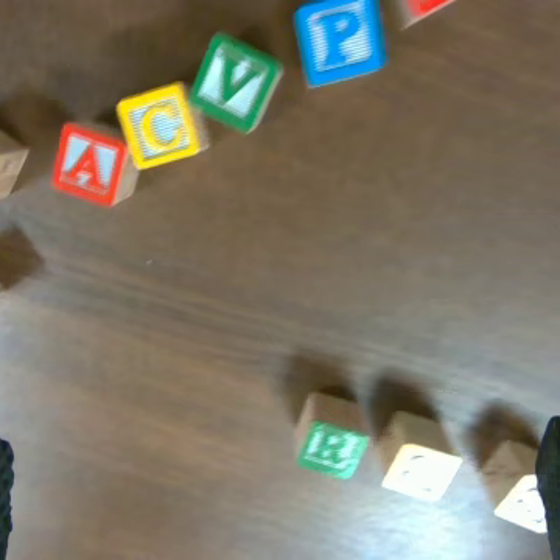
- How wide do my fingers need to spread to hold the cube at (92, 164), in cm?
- The width across the cube at (92, 164) works out to 3.5 centimeters.
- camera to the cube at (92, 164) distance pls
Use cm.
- The cube at (92, 164) is at a depth of 22.6 centimeters.
